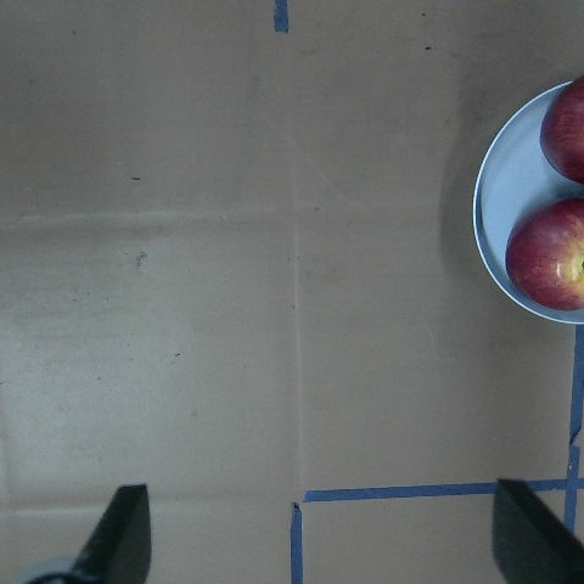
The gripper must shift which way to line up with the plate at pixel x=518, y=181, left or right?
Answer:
Right
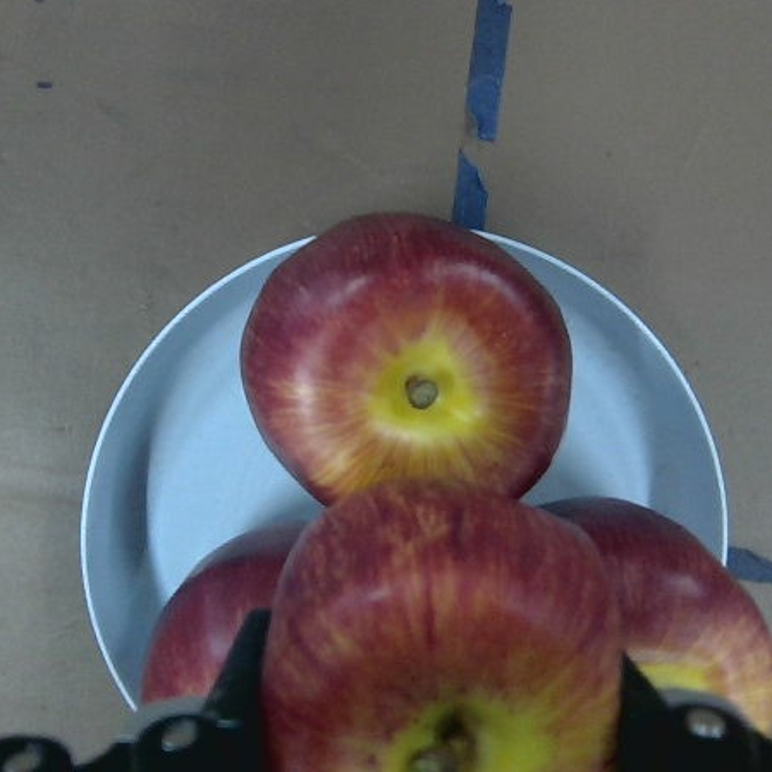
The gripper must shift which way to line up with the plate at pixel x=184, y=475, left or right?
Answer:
Left
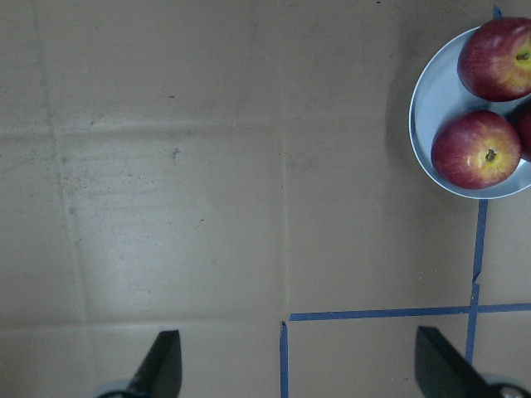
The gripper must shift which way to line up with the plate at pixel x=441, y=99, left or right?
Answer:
Right
